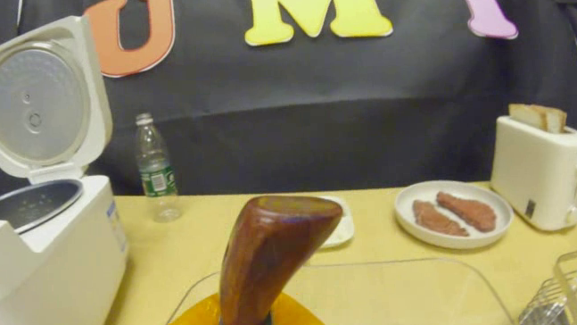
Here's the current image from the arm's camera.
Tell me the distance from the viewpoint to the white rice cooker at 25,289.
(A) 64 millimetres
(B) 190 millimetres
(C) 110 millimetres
(C)
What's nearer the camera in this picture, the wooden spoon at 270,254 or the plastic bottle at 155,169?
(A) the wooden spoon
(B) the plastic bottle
(A)
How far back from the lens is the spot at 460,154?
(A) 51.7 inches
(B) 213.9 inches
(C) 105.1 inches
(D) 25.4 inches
(D)
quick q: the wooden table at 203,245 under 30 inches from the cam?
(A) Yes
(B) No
(A)
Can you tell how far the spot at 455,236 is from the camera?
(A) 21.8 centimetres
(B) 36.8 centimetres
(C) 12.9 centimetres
(B)
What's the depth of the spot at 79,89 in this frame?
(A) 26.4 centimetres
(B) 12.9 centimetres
(A)
